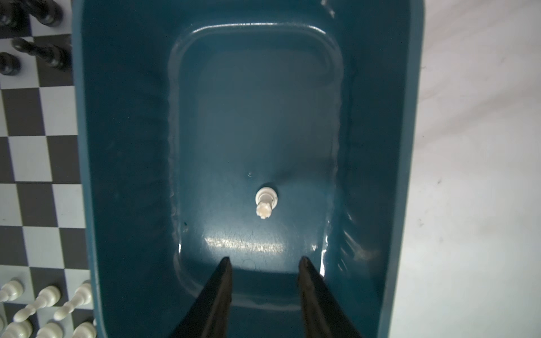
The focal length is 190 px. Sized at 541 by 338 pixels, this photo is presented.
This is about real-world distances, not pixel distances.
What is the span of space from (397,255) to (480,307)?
147 millimetres

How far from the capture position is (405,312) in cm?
15.9

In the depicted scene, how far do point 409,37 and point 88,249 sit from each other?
188mm

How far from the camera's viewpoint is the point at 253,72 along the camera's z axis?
0.15 m

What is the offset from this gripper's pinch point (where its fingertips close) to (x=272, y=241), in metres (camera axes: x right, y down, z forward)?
(0.008, 0.015, 0.067)

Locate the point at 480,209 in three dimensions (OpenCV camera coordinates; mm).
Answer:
(167, 36, 145)

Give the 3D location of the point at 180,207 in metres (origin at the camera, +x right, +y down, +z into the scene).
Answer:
(-0.072, 0.039, 0.165)

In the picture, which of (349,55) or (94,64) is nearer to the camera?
(94,64)

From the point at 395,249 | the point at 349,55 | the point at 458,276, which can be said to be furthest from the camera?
the point at 458,276

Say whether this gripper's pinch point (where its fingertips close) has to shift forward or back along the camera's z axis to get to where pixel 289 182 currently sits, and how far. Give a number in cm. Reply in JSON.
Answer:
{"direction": "forward", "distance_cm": 6.0}

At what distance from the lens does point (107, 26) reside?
104mm

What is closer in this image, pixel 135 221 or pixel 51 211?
pixel 135 221

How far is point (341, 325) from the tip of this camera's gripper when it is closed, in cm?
4.5

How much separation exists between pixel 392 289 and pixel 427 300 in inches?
4.39

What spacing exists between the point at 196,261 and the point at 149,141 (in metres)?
0.11

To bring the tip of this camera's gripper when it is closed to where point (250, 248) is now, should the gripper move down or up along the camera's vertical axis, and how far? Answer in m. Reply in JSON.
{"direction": "down", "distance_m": 0.022}

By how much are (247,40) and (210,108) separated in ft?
0.18

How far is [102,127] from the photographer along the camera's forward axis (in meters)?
0.11

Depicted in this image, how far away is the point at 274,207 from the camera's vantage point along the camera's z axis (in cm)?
15.7

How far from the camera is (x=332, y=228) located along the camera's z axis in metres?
0.15

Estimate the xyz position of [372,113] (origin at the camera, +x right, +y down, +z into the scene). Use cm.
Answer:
(6.2, -2.5, 10.7)

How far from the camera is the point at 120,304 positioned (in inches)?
4.74

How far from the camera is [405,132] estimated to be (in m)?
0.08

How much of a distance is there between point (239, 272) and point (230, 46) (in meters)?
0.18

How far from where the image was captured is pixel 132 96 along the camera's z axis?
0.407 feet

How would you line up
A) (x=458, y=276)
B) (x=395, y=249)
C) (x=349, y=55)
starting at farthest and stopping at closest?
(x=458, y=276), (x=349, y=55), (x=395, y=249)
